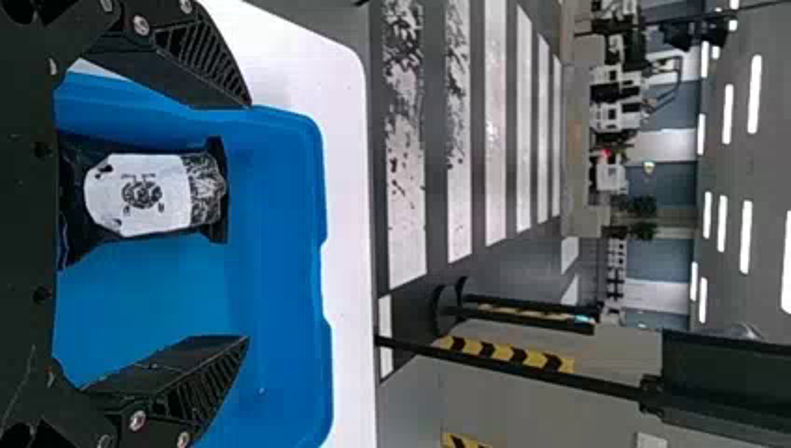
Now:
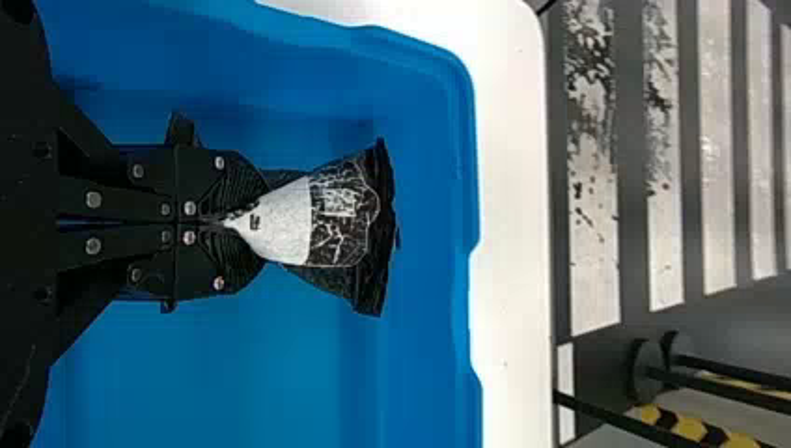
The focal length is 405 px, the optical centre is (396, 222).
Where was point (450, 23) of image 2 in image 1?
[299, 69]
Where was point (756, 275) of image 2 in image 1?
[519, 228]
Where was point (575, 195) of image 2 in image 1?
[391, 169]
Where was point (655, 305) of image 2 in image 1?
[452, 257]
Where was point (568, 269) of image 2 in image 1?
[386, 233]
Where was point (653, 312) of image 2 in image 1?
[450, 263]
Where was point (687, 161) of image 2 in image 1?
[476, 140]
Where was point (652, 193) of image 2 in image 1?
[450, 166]
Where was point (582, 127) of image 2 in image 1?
[397, 110]
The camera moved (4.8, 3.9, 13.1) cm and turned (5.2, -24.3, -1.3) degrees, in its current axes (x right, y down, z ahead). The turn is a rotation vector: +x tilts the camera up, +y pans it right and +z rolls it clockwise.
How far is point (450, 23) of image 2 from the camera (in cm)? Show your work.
Match in image 1: (299, 69)
Lens distortion: small
Without the rotation = (299, 69) rotated by (-5.2, 24.3, 1.3) degrees = (477, 111)
Shift in y = 111 − 23 = 88 px
Pixels from centre = 111 − 222 = -111 px
Depth = (focal length × move down − pixels from centre × move ahead) / shift = (405 × 3.9 − (-111) × 13.1) / 88 = (1579.5 − (-1454.1)) / 88 = 3033.6 / 88 = 34.5 cm
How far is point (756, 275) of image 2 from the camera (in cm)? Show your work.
Match in image 1: (519, 228)
Lens distortion: small
Without the rotation = (519, 228) rotated by (-5.2, 24.3, 1.3) degrees = (752, 278)
Shift in x = 752 − 756 = -4 px, too small to triangulate
Estimated depth ≈ 314.0 cm
